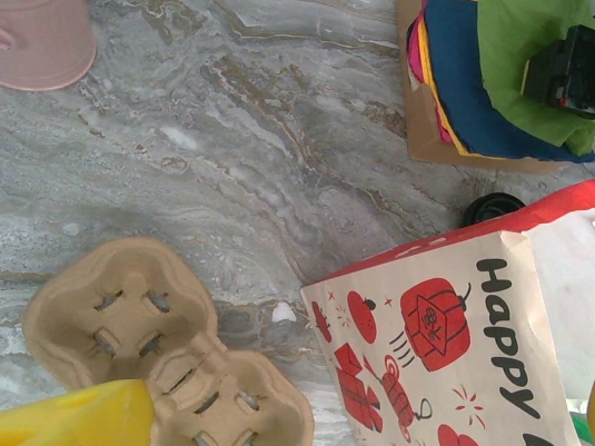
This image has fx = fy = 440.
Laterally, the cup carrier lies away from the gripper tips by 13.5 cm left.
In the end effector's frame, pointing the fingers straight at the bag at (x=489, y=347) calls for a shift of 5.4 cm right and 5.5 cm down.
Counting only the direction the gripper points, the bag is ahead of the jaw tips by 8.4 cm.
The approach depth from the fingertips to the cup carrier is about 15.3 cm.
